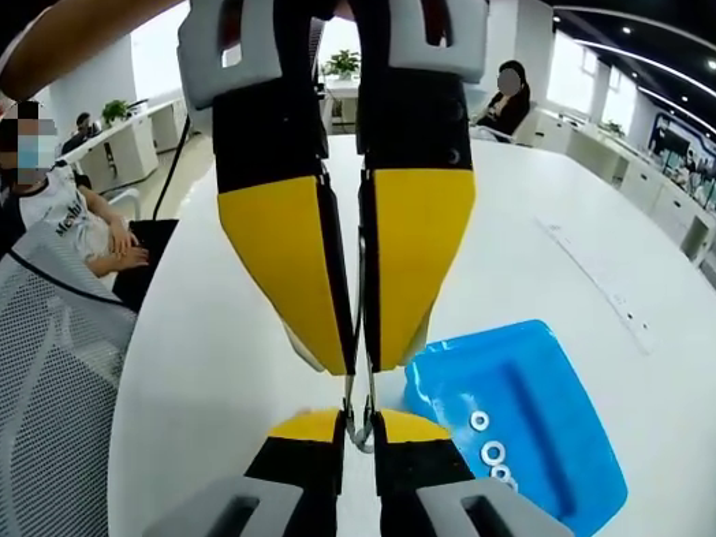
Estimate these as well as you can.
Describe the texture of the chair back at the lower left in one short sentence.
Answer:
It is a grey mesh with many tiny holes.
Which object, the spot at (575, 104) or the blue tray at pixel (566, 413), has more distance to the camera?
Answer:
The spot at (575, 104).
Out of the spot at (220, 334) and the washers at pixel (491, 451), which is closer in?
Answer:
The washers at pixel (491, 451).
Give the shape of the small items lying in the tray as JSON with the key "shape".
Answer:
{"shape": "ring"}
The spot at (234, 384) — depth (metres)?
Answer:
0.203 m.
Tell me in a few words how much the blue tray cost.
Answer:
Can't tell from the photo.
